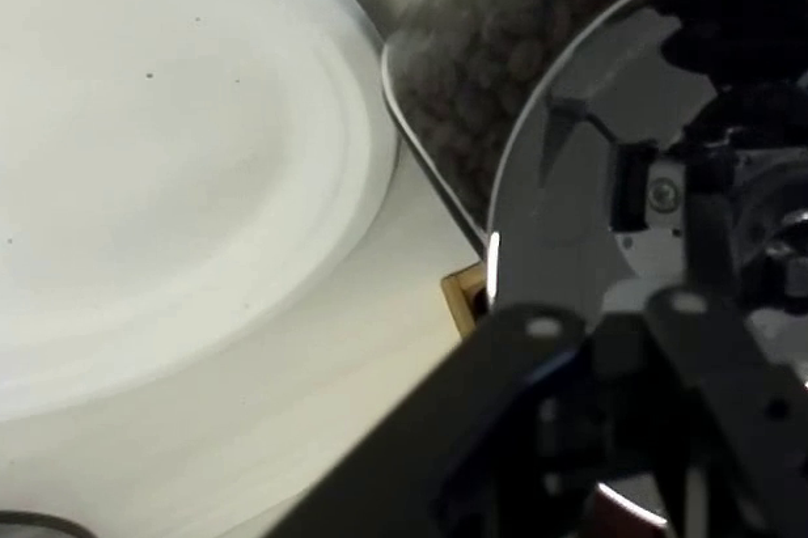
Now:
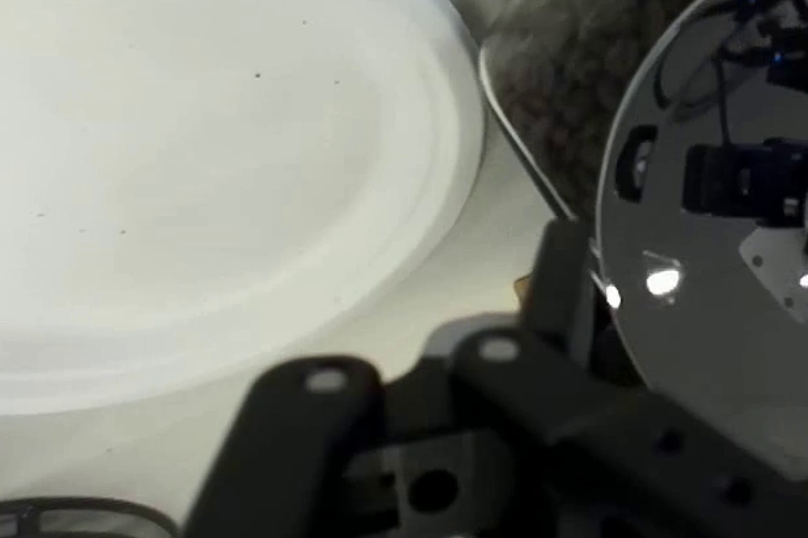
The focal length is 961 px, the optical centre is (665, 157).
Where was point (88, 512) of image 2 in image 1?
out of view
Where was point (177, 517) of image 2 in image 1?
[92, 526]
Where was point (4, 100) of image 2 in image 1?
out of view
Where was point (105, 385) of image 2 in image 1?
out of view
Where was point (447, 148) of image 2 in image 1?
[359, 149]
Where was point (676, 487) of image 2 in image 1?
on the gripper
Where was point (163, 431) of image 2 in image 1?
[70, 441]
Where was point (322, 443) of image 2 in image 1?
on the gripper
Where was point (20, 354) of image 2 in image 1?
out of view
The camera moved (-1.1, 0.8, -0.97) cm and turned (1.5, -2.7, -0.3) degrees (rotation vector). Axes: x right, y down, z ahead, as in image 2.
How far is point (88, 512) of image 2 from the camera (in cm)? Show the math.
Match in image 1: out of view, so can't triangulate
Estimated depth ~ 41.7 cm
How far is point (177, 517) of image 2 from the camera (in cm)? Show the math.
Match in image 1: (92, 526)
Lens distortion: small
Without the rotation = (92, 526) rotated by (-1.5, 2.7, 0.3) degrees = (144, 542)
Disparity in x = 144 - 177 = -33 px
Pixels from centre = 144 - 665 = -521 px
Depth = (focal length * move right - pixels from centre * move ahead) / disparity = (961 * (-1.1) - (-521) * (-0.97)) / (-33) = (-1057.1 - 505.37) / (-33) = -1562.47 / (-33) = 47.3 cm
